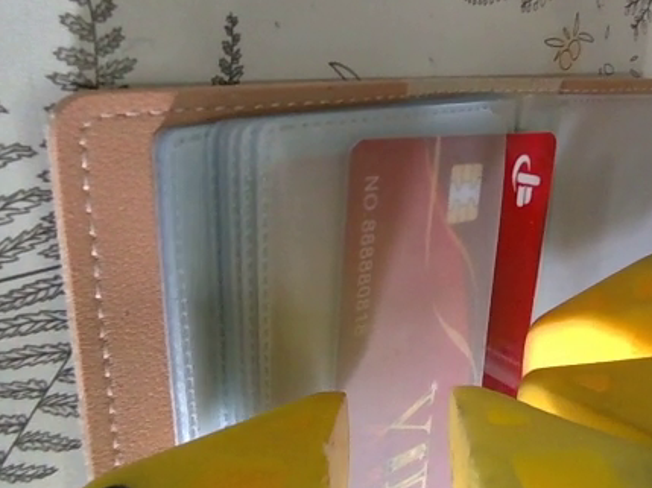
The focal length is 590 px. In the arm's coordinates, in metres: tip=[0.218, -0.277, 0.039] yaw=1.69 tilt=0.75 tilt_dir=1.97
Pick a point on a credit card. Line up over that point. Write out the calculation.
Credit card: at (514, 277)
Where the gripper would land: (356, 389)
Offset right in the image: about 0.041 m
Offset up in the image: about 0.010 m
Image right, in the arm's axes = (cos(yaw), sin(yaw)) = (cos(1.69), sin(1.69)) = (-0.119, 0.993)
Image up, in the arm's axes = (-sin(yaw), cos(yaw)) = (-0.993, -0.119)
Move = offset right * image right + offset up * image up = 0.041 * (-0.119, 0.993) + 0.010 * (-0.993, -0.119) = (-0.015, 0.040) m
New position = tip + move = (0.218, -0.277) + (-0.015, 0.040) = (0.203, -0.237) m
Length of the move = sqrt((-0.015)^2 + 0.040^2) = 0.043 m
Lined up before the move (within 0.02 m)? 0.043 >= 0.02, so no
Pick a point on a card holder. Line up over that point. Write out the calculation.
Card holder: at (120, 292)
Where the gripper would land: (356, 389)
Offset right in the image: about -0.033 m
Offset up in the image: about 0.026 m
Image right, in the arm's axes = (cos(yaw), sin(yaw)) = (cos(1.69), sin(1.69)) = (-0.119, 0.993)
Image up, in the arm's axes = (-sin(yaw), cos(yaw)) = (-0.993, -0.119)
Move = offset right * image right + offset up * image up = -0.033 * (-0.119, 0.993) + 0.026 * (-0.993, -0.119) = (-0.022, -0.036) m
New position = tip + move = (0.218, -0.277) + (-0.022, -0.036) = (0.196, -0.313) m
Length of the move = sqrt((-0.022)^2 + (-0.036)^2) = 0.042 m
Lined up before the move (within 0.02 m)? 0.042 >= 0.02, so no
